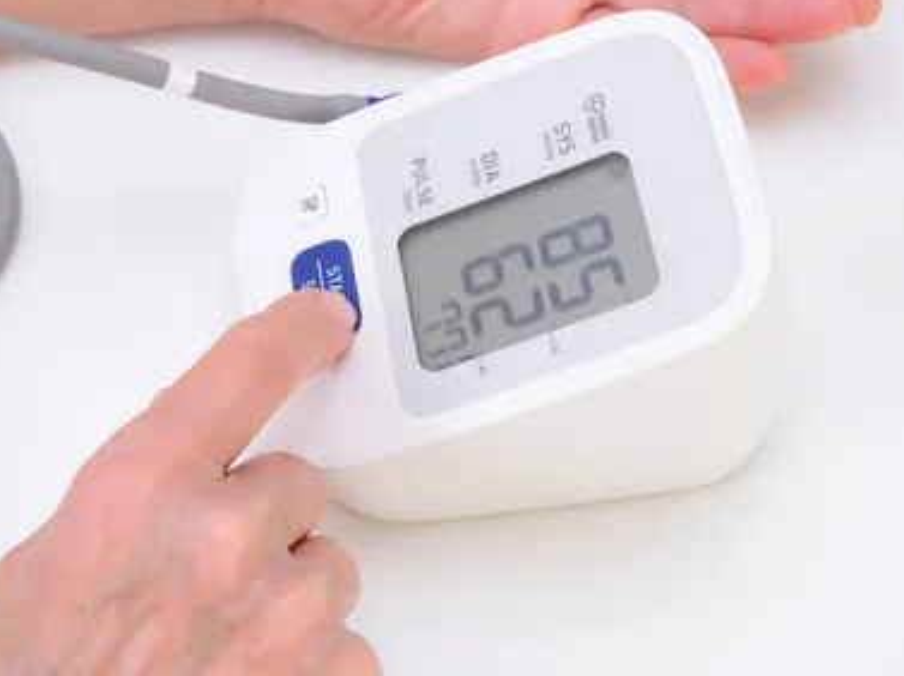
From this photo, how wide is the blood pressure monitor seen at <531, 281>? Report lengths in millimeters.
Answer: 112 millimetres
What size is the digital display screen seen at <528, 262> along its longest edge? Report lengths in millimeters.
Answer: 62 millimetres
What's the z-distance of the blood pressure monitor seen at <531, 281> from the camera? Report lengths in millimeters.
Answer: 605 millimetres
